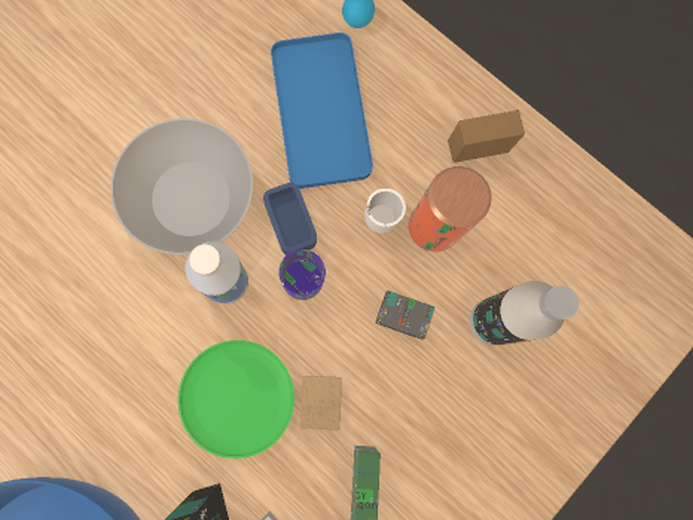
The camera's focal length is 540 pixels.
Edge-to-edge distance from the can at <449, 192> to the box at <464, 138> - 2.2 inches
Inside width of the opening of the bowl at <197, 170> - 6.3 inches
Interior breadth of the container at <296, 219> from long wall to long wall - 1.3 inches
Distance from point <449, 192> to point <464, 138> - 4.6 inches
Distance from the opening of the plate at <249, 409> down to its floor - 0.3 inches
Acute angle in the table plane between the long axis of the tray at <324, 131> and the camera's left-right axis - 81 degrees
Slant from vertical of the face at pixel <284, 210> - 90 degrees
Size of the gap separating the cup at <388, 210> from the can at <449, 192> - 0.4 inches
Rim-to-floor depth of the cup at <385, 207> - 1.7 inches
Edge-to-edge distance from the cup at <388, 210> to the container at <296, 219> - 2.4 inches
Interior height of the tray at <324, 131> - 0.4 inches
